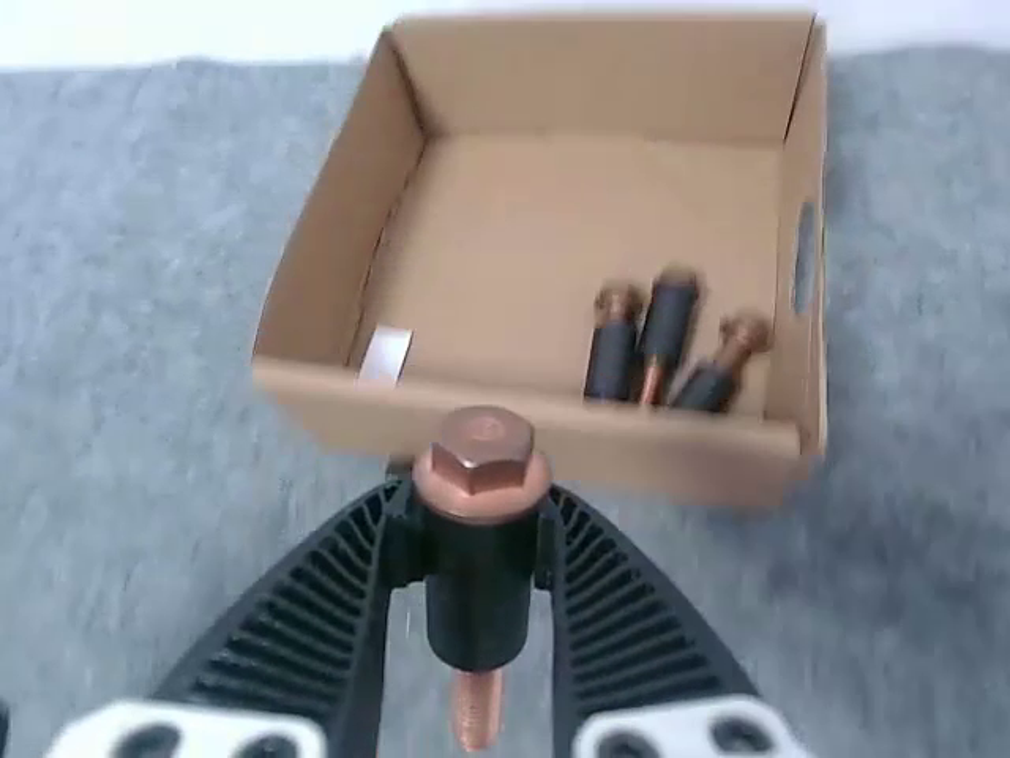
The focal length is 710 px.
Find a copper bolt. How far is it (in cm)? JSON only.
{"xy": [745, 332], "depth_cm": 28.7}
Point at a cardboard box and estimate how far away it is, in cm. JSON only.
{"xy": [521, 161], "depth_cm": 36.5}
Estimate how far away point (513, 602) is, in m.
0.122
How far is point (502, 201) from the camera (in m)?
0.355
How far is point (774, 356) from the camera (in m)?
0.288
